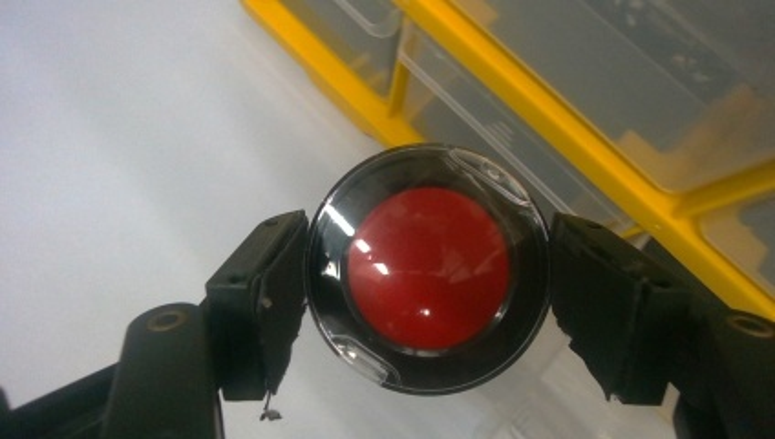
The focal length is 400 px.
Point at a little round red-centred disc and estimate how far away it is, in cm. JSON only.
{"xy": [428, 264], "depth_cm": 8.5}
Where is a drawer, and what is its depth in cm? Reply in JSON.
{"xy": [362, 22], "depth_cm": 17.0}
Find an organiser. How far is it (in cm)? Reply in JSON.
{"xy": [474, 117], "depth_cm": 16.0}
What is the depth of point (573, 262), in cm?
8.3
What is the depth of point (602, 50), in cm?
11.5
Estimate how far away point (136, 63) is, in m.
0.257
